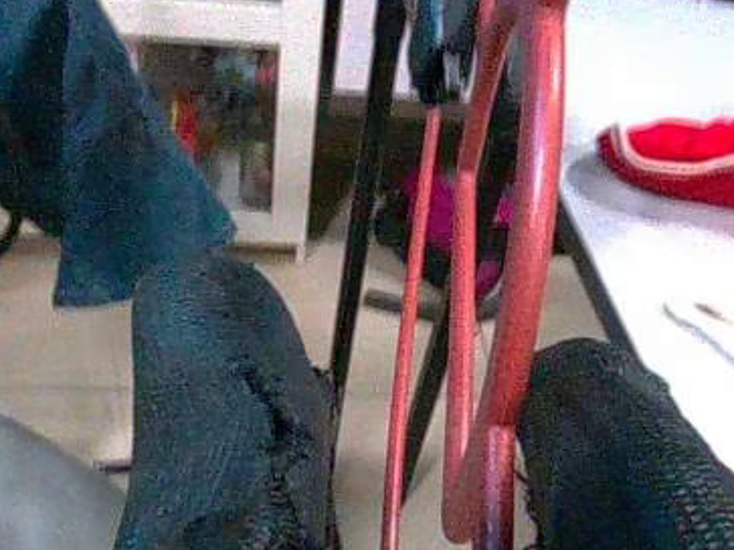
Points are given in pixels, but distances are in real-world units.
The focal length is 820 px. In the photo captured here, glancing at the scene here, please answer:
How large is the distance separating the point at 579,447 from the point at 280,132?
122.0cm

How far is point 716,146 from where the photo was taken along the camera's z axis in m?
0.452

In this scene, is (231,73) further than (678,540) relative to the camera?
Yes

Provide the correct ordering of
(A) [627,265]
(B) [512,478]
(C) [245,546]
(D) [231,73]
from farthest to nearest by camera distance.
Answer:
1. (D) [231,73]
2. (A) [627,265]
3. (B) [512,478]
4. (C) [245,546]

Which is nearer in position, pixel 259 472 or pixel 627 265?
pixel 259 472

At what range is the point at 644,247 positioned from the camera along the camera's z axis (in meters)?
0.415

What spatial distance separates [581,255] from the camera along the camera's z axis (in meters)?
0.416

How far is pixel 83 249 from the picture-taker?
61.1 centimetres

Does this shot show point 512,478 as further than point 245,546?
Yes

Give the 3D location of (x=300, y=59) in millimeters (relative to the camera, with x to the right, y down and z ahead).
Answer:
(-95, -301, 1168)

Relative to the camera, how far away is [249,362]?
0.075 meters

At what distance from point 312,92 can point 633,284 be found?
87.2 centimetres

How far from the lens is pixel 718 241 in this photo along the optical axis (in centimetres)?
42.7

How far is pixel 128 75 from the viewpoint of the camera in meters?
0.565

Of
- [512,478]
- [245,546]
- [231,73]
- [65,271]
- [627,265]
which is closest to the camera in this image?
[245,546]

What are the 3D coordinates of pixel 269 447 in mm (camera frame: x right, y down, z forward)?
(-8, 14, 67)

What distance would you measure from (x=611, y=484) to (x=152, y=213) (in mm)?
562

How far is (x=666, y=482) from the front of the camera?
66 mm

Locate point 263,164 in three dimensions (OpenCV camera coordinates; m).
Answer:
(-0.165, -0.173, 1.316)

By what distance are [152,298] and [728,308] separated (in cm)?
33.9

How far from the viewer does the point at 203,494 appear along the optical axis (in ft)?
0.207

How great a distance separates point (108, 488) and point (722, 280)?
13.65 inches
